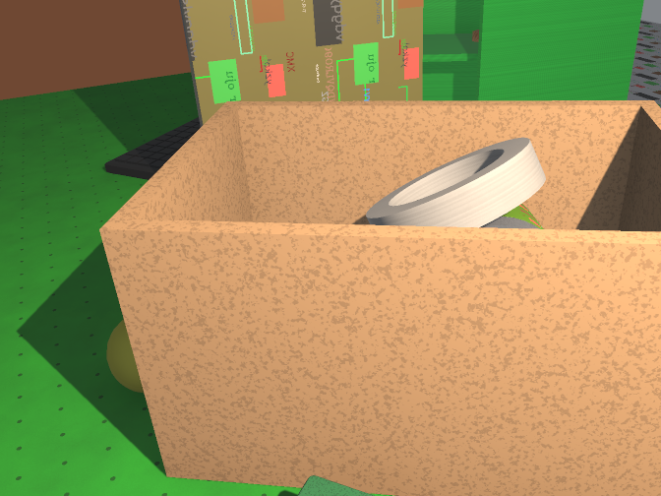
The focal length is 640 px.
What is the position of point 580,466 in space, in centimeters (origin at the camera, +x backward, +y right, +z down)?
(-33.4, 13.2, 11.6)

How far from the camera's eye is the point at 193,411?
36.0 centimetres

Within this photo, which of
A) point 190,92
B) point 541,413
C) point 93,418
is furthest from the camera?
point 190,92

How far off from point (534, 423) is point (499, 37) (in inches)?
46.11

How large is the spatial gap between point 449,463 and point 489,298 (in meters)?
0.110

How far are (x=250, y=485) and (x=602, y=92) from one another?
137.2 cm

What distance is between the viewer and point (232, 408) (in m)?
0.354

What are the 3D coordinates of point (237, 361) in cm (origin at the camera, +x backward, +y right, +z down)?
(-33.6, -4.8, 5.9)

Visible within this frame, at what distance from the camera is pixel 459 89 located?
176.7 centimetres

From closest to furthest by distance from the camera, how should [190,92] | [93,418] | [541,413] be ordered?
1. [541,413]
2. [93,418]
3. [190,92]

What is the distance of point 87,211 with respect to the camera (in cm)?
72.9

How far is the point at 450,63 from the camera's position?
1736 mm

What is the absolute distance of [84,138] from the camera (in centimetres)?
94.7

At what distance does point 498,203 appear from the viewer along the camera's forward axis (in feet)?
1.109

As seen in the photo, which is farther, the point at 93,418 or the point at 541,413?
the point at 93,418

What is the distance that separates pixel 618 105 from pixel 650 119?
2.9 cm

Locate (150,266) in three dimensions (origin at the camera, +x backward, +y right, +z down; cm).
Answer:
(-31.4, -8.7, 0.9)

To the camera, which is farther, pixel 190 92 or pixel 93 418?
pixel 190 92

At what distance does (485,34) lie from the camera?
1326 mm

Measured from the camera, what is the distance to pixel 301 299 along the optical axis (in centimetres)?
30.9

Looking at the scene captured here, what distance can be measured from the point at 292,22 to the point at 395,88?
113 mm

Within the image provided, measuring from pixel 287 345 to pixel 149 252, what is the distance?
8.2 cm
